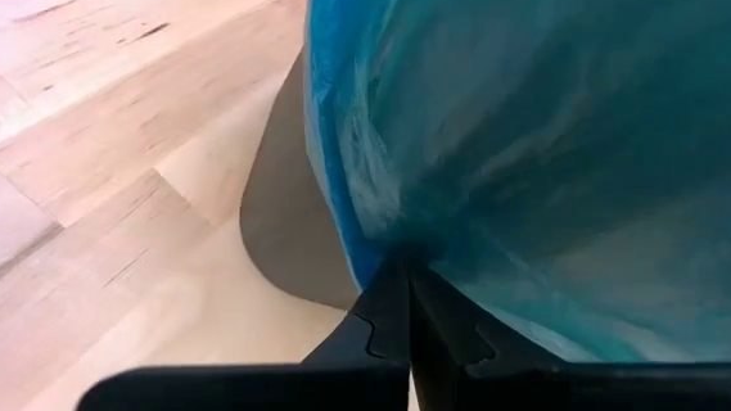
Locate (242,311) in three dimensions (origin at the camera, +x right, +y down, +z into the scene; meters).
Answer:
(-0.062, 0.054, 0.210)

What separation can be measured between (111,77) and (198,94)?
0.041 metres

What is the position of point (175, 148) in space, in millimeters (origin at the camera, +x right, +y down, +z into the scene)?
(-98, -29, 214)

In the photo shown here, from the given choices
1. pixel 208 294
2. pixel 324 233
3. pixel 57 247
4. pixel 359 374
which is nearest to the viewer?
pixel 359 374

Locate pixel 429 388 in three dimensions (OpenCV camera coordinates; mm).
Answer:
(12, 34, 76)

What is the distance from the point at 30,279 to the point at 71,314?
0.069 feet

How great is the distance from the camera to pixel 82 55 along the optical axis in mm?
202

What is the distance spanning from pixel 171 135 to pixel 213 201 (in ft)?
0.131

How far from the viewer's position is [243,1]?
261mm

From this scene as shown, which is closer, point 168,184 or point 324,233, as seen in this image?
point 168,184

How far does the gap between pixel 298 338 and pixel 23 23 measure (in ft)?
0.656

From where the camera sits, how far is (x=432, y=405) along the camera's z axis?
7.5 cm

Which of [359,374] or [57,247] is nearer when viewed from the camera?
[359,374]

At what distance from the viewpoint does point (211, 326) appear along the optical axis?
20.0 cm

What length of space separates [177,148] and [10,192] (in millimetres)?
70

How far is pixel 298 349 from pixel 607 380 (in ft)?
0.670

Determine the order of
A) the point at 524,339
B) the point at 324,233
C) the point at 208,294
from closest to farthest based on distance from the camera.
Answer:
the point at 524,339 < the point at 208,294 < the point at 324,233

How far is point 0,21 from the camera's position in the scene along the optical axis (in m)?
0.187

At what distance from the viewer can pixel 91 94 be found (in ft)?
0.655

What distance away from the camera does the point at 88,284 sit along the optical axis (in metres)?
0.178

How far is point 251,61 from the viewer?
25.3cm

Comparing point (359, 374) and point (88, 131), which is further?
point (88, 131)

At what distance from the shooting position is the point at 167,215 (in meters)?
0.204
